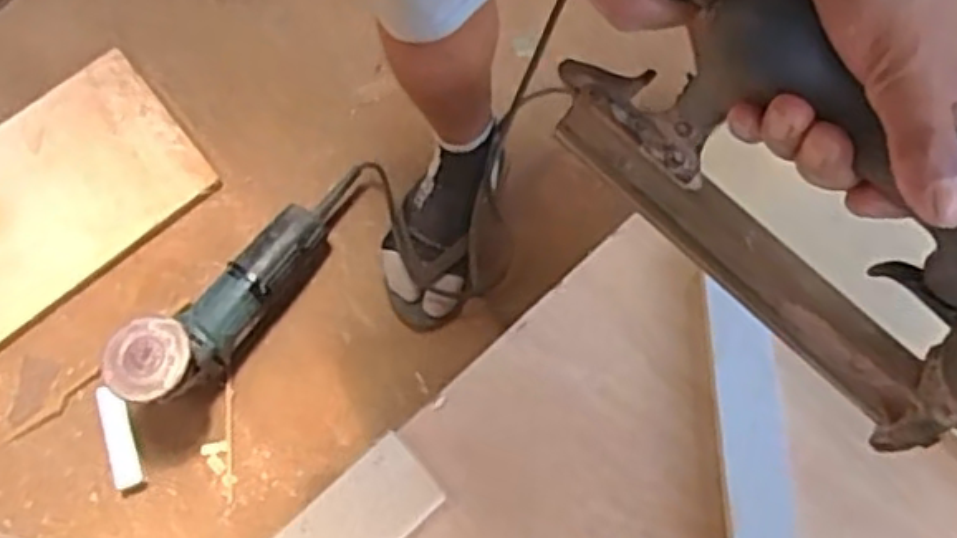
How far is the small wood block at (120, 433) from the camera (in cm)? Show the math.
Edges: (106, 386), (131, 493)
Real span ≈ 11.2 cm
Span in pixels = √((131 - 106)² + (493 - 386)²) = 110 px
Focal length ≈ 930 px
Depth = focal length · real span / span in pixels = 930 · 11.2 / 110 = 94.7 cm
